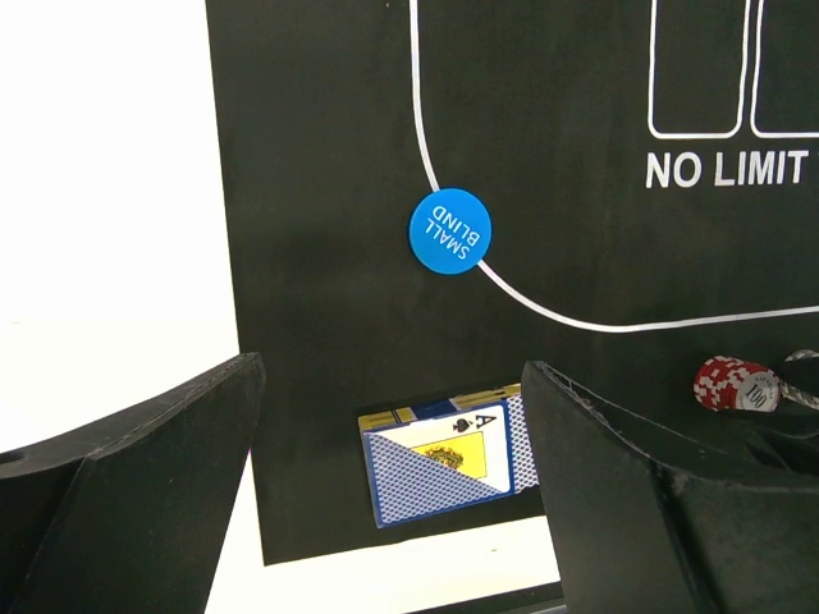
Which of the blue small-blind disc at (451, 230) or the card deck at (442, 471) sits with a smaller gap to the image's lower border? the card deck
In a coordinate system for this image where y increases upward, would the blue small-blind disc at (451, 230) get a lower y value than the card deck at (442, 471)? no
